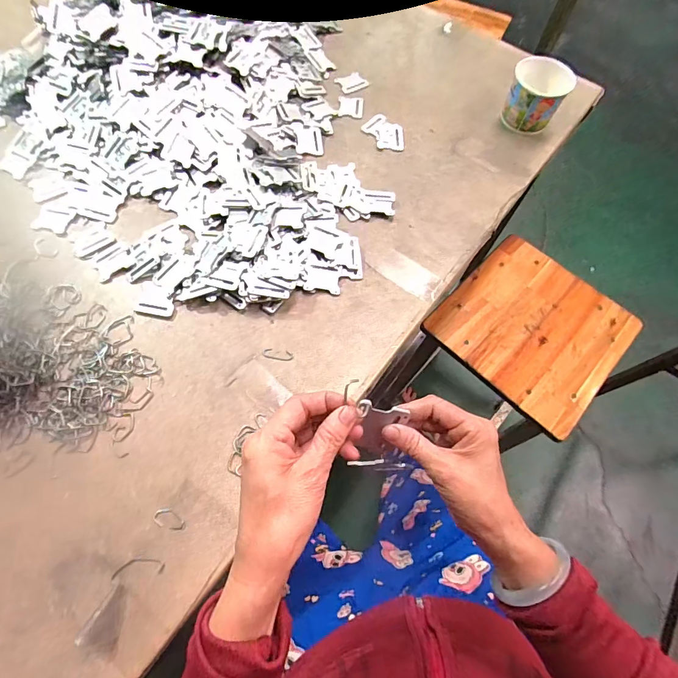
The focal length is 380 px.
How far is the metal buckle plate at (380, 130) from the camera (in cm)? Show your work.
Edges: (361, 130), (403, 130)
Actual size ≈ 7.1 cm
Apparent size = 403 - 361 = 42 px
Distance = focal length · actual size / apparent size = 380 · 7.1 / 42 = 64.2 cm
